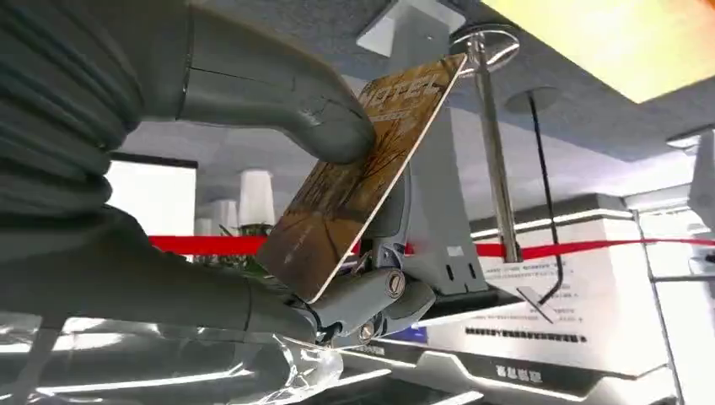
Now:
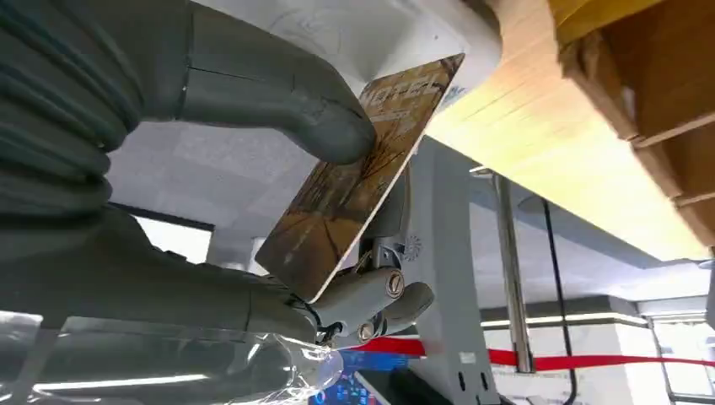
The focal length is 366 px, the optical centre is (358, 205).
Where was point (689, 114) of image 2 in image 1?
out of view
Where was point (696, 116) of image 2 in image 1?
out of view
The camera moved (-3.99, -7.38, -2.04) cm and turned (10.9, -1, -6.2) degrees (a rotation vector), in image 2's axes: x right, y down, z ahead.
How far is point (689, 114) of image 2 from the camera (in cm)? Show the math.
Match in image 1: out of view, so can't triangulate
Estimated depth: about 8.8 cm
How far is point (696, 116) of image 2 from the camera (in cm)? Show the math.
Match in image 1: out of view, so can't triangulate
Estimated depth: about 8.6 cm
